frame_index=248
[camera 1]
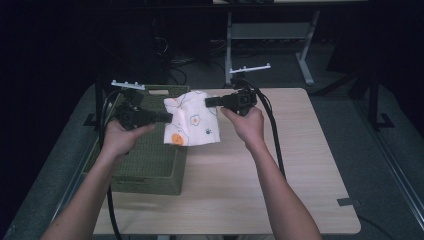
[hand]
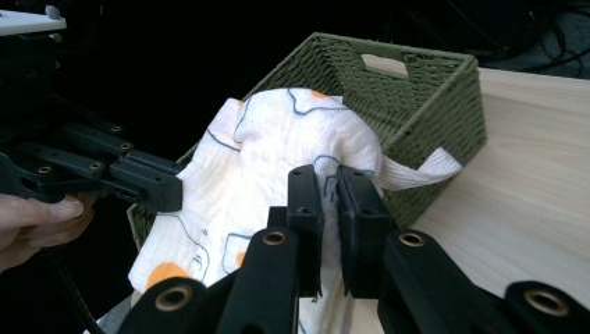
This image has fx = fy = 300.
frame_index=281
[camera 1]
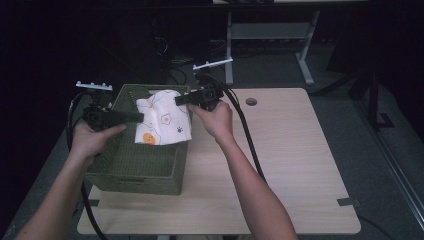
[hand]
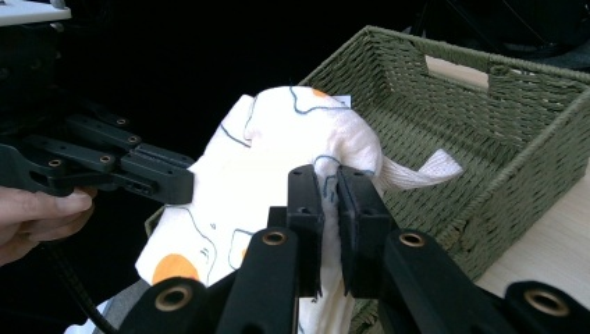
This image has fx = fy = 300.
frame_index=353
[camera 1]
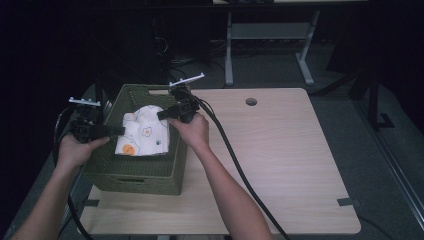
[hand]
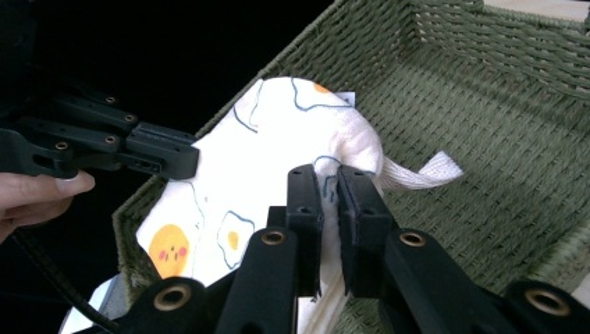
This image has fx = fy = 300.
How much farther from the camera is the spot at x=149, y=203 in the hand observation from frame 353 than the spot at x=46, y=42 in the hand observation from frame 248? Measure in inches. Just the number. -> 5.0
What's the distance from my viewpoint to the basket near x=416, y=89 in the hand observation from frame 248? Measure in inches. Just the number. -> 14.9
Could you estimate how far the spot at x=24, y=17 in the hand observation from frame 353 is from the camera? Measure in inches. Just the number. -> 6.1
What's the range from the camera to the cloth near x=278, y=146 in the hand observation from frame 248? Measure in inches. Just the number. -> 5.9
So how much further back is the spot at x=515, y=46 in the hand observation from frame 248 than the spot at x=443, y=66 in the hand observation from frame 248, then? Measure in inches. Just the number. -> 34.5
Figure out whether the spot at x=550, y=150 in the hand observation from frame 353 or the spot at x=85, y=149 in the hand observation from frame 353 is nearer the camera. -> spot at x=85, y=149 in the hand observation from frame 353
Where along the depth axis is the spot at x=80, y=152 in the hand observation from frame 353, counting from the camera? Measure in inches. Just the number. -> 6.2
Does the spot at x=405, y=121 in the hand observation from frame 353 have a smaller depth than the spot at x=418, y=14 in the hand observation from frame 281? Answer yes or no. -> Yes.
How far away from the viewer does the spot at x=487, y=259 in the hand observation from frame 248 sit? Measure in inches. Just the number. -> 11.0
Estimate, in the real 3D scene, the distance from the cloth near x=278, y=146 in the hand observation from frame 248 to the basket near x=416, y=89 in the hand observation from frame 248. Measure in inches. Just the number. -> 11.5
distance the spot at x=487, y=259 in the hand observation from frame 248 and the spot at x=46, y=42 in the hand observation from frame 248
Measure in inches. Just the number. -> 14.8
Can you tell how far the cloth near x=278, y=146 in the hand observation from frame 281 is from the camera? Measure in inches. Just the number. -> 6.2
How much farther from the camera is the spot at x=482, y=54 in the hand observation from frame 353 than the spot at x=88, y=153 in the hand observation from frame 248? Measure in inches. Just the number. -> 4.6
